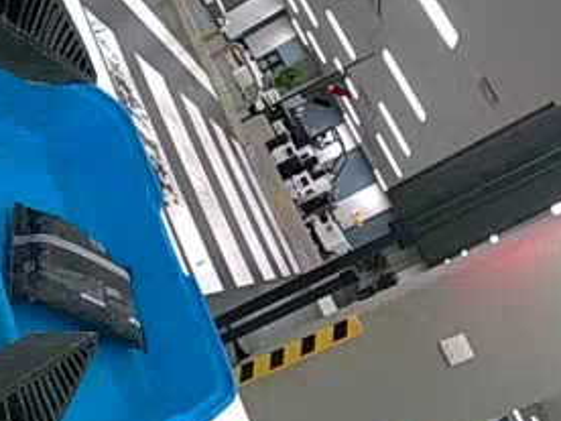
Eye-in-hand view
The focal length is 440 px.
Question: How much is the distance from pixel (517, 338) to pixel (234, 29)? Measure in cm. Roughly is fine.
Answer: 754 cm

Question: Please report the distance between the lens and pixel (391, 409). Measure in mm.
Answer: Around 2272 mm.

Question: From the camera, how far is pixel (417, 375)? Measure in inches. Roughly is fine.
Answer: Around 89 in.

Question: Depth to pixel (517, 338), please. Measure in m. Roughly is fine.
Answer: Around 2.20 m.

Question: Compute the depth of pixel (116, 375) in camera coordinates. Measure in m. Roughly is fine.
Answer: Close to 0.37 m.

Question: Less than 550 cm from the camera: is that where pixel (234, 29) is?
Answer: no

